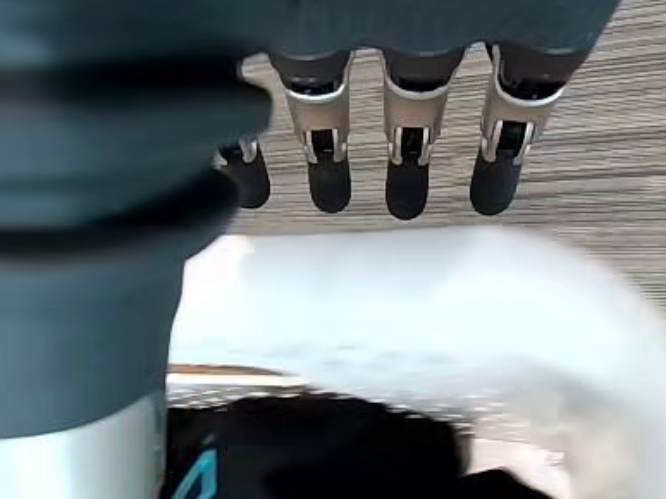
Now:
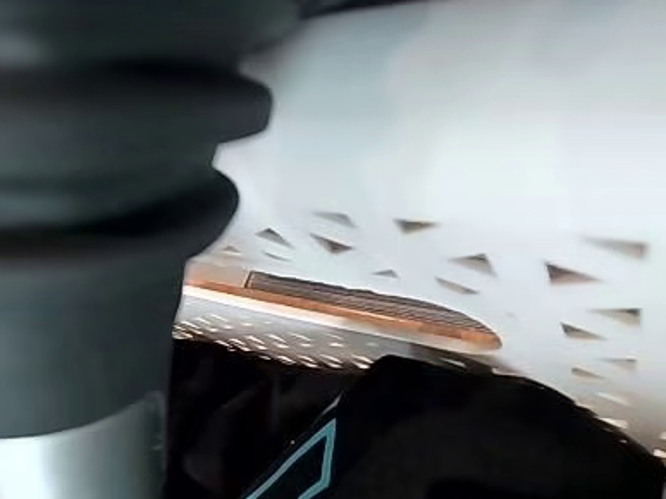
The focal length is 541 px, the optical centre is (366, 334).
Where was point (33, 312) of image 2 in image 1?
on the gripper
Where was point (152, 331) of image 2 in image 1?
on the gripper
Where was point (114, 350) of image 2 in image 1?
on the gripper
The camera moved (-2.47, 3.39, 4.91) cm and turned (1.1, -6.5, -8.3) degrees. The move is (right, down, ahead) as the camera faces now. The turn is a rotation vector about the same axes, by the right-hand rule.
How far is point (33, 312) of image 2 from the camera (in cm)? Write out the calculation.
Match in image 1: it moves with the camera, so can't triangulate
Depth ≈ 5.2 cm
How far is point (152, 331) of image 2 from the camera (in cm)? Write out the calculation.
Match in image 1: it moves with the camera, so can't triangulate
Depth ≈ 7.1 cm
